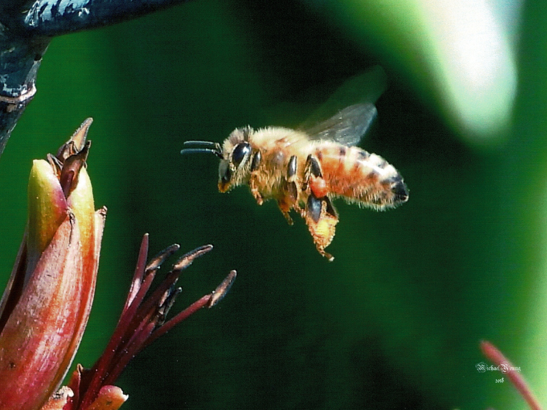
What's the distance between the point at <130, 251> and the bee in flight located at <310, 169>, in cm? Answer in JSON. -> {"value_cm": 3.0}
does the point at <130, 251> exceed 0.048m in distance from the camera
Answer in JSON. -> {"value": true}
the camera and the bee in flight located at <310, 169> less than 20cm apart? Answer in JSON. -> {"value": true}
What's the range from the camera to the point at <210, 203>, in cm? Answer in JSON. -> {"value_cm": 10.5}
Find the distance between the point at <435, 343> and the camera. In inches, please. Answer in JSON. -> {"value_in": 3.9}
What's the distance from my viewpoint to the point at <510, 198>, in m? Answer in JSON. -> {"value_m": 0.090}
